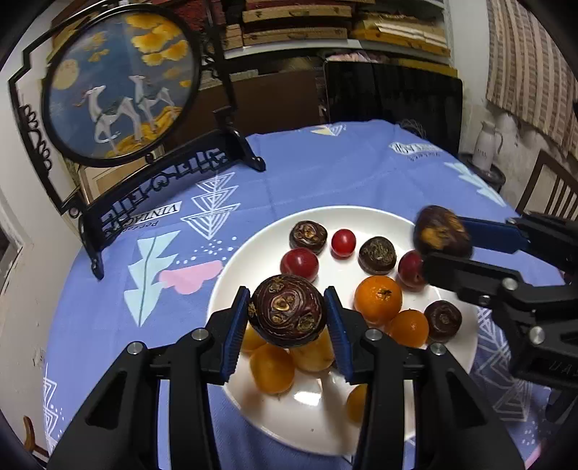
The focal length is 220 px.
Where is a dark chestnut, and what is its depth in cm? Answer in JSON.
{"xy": [287, 315], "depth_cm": 10.1}
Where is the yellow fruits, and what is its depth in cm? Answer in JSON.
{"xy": [271, 369], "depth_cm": 14.0}
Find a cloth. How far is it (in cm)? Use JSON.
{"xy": [325, 166], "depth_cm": 40.3}
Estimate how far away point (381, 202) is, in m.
0.311
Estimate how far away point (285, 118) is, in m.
1.017
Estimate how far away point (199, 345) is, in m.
0.070
